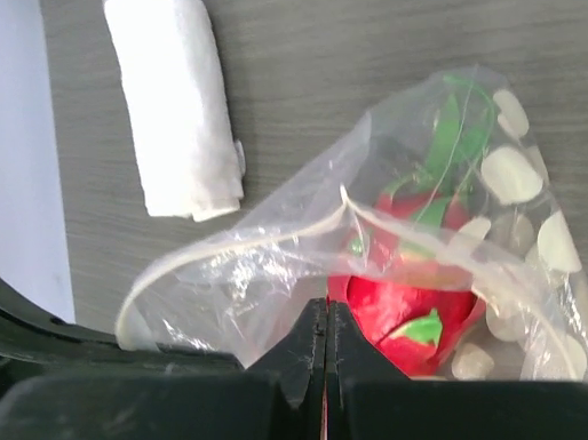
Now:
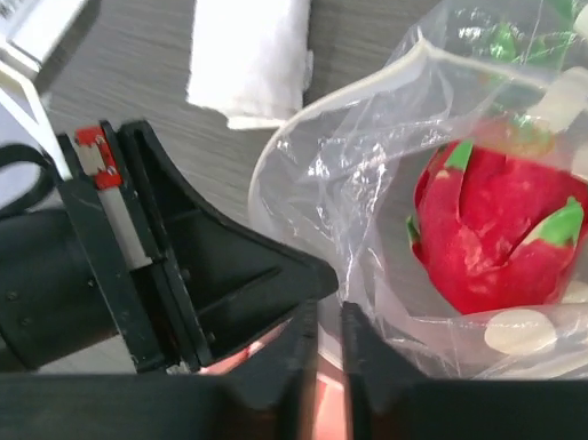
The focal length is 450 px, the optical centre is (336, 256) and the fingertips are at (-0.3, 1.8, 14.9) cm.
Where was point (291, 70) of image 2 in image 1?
[222, 165]
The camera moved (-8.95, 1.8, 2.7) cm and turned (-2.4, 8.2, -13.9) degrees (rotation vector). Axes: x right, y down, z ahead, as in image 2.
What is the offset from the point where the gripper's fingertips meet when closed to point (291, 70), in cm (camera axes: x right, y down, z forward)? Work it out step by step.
Match in image 1: (222, 165)
Lens distortion: small
Corrected for the turn = (222, 165) rotated by (2.4, -8.2, 13.9) degrees = (179, 107)
Shift in x = 179 - 291 = -112 px
Pixels from centre = 179 - 336 = -157 px
Depth = (focal length * move right - pixels from centre * move ahead) / shift = (450 * (-8.95) - (-157) * 2.7) / (-112) = (-4027.5 - (-423.9)) / (-112) = -3603.6 / (-112) = 32.2 cm
Right of the camera: about -3.3 cm
Down from the camera: about -13.5 cm
Offset = (right, down, depth) - fingertips = (-3.3, -13.5, 32.2) - (-0.3, 1.8, 14.9) = (-3.0, -15.3, 17.3) cm
Is that point where the fingertips would close? no
